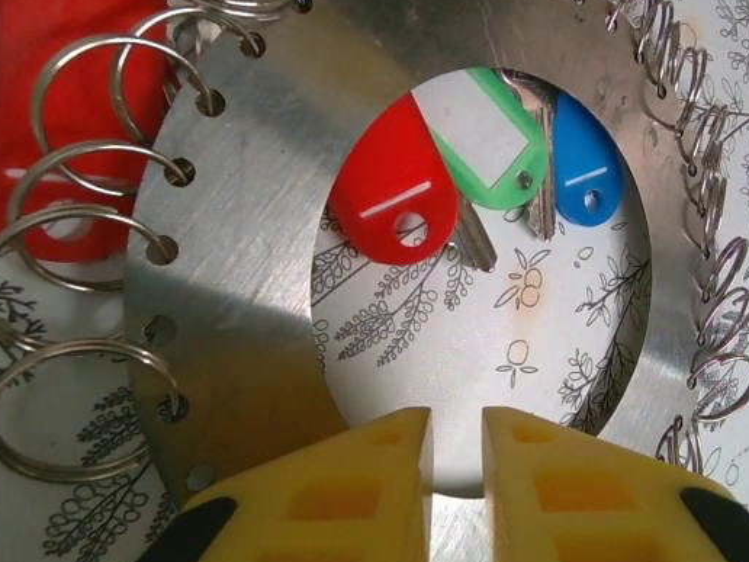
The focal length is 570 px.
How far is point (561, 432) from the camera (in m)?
0.079
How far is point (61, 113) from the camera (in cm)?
7.8
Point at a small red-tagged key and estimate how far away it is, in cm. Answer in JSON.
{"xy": [392, 176], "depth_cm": 10.2}
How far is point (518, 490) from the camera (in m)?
0.065
